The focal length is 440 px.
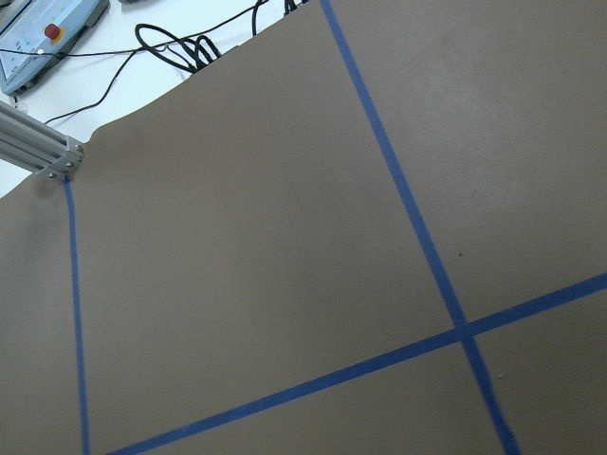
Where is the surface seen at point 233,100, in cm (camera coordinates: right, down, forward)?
(-8.1, -14.5, 50.8)

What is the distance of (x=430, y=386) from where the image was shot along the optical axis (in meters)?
0.335

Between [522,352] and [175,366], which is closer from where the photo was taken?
[522,352]

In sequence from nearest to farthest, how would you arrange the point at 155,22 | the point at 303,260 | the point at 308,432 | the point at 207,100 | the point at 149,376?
the point at 308,432 < the point at 303,260 < the point at 149,376 < the point at 207,100 < the point at 155,22

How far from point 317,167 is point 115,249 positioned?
0.871 ft

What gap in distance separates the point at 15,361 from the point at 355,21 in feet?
1.852

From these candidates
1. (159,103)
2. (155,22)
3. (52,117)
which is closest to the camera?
(159,103)

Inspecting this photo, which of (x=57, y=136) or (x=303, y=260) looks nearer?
(x=303, y=260)

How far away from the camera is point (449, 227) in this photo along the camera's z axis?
36.4 centimetres

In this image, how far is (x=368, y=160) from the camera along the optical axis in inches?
16.26

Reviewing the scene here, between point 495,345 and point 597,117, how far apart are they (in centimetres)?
19.5

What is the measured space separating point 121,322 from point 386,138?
343mm

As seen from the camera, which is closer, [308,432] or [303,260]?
[308,432]

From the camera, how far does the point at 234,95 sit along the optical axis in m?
0.510

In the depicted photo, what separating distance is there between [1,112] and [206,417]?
1.355 feet

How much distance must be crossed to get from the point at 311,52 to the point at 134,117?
0.254 metres

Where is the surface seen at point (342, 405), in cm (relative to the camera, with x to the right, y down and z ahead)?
(3.2, 14.7, 35.8)

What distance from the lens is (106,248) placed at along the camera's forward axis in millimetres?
525

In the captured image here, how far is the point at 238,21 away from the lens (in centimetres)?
68.9

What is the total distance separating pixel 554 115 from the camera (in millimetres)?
354

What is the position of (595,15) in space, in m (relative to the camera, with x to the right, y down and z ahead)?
(0.244, -0.176, 0.363)

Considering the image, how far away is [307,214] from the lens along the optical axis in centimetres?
42.3

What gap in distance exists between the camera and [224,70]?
53.0 cm
